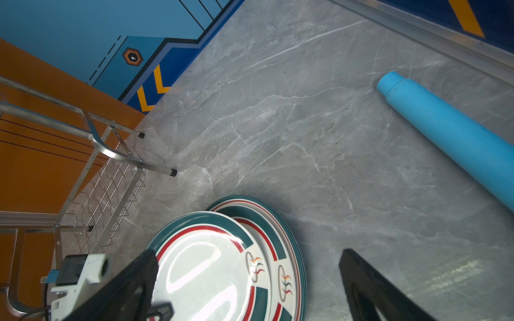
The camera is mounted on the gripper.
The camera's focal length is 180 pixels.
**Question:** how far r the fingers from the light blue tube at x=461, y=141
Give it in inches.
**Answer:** about 8.5 inches

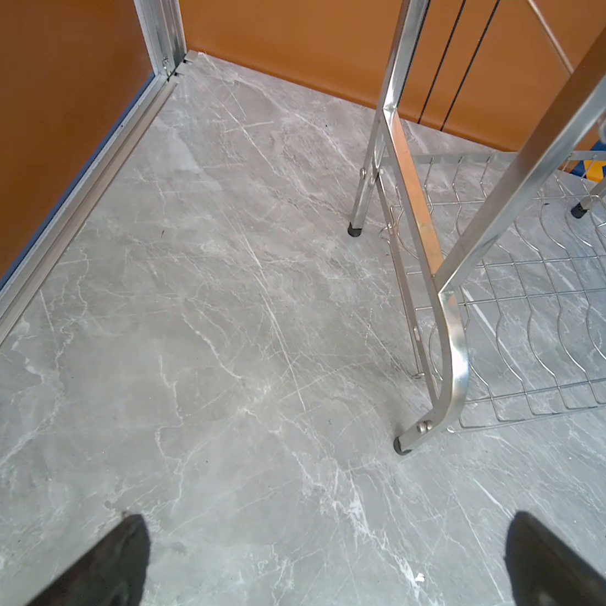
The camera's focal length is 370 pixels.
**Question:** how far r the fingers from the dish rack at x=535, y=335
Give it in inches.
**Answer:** about 15.3 inches

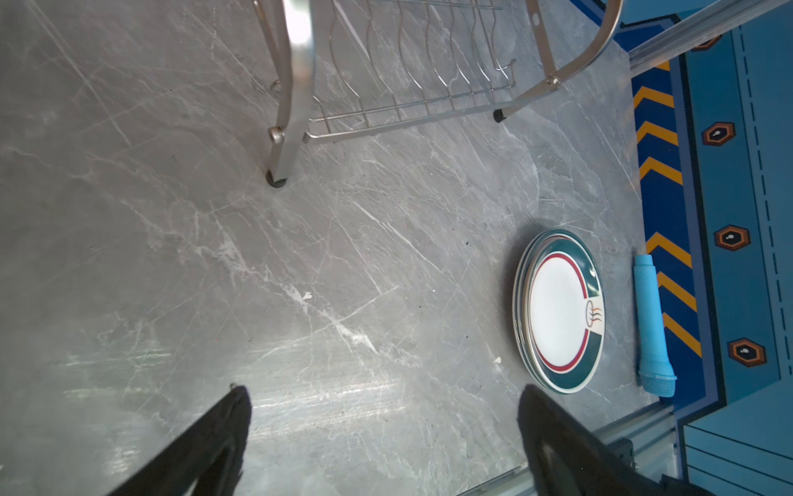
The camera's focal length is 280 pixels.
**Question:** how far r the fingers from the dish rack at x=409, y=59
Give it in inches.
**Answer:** about 13.1 inches

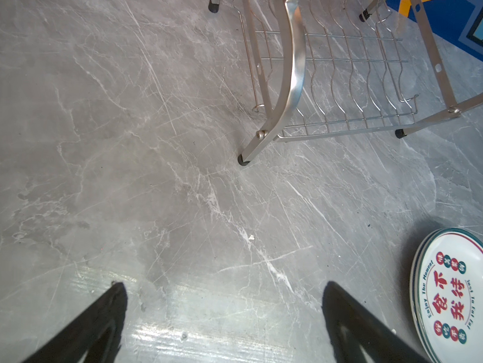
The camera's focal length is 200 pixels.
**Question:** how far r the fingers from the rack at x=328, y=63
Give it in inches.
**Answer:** about 15.7 inches

